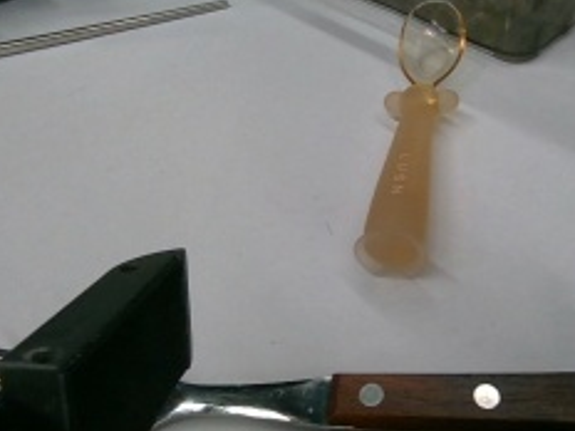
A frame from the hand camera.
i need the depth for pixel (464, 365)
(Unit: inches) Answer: About 5.2 inches.
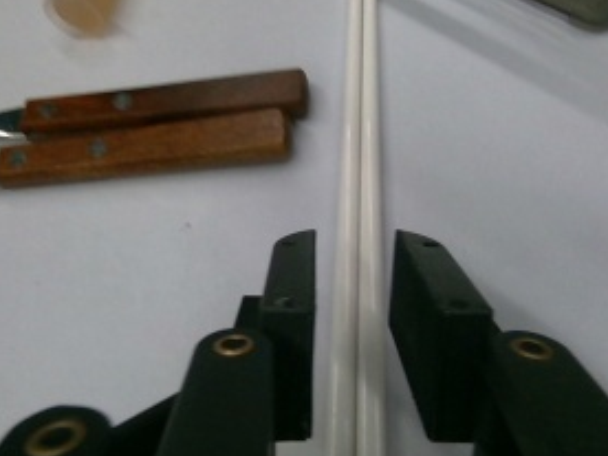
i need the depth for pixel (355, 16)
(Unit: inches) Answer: About 6.9 inches.
